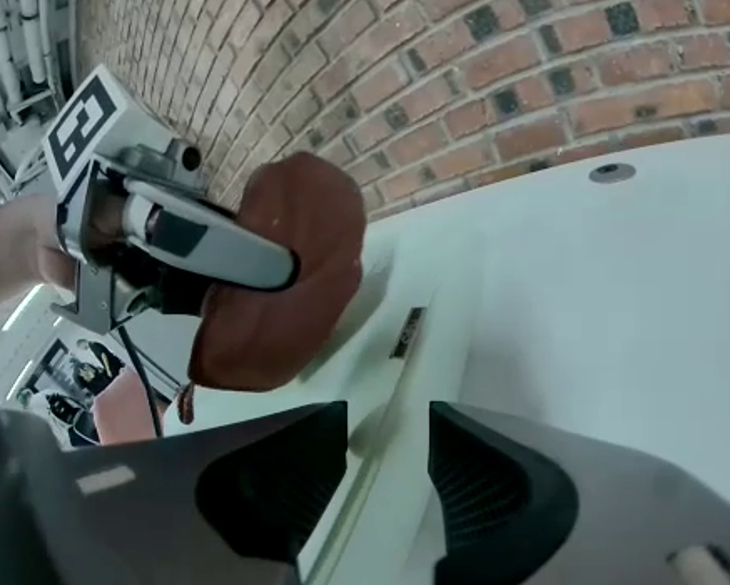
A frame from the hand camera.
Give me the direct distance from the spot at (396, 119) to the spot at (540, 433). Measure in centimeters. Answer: 47.1 cm
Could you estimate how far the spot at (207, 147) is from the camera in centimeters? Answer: 68.7 cm
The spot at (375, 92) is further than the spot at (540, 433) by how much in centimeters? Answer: 30.3 cm
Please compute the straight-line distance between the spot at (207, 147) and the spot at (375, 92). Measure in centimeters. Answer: 63.0 cm
